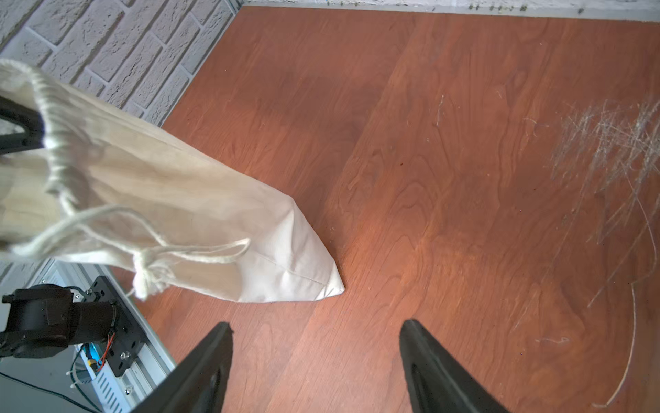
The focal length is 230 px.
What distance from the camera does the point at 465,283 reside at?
0.903 feet

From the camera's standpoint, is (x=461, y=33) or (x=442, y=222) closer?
(x=442, y=222)

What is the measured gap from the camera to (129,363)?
1.291 feet

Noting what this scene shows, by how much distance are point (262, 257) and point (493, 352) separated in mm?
263

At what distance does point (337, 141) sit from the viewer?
40.2 centimetres

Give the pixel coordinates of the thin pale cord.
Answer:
(200, 250)

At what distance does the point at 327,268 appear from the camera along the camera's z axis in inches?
11.77

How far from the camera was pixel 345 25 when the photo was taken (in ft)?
1.604

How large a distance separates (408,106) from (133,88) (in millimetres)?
659

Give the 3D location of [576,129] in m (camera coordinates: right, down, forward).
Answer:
(0.322, -0.085, 0.288)

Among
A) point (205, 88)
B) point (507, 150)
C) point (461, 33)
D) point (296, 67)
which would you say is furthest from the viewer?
point (205, 88)

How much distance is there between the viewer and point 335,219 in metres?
0.356

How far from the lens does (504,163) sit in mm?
303

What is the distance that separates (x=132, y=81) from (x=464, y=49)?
28.89 inches

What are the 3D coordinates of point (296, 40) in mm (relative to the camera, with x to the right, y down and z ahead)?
(-50, -346, 528)

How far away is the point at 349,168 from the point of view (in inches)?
14.84

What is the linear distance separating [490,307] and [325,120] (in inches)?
13.78

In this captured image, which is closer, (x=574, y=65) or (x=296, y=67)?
(x=574, y=65)
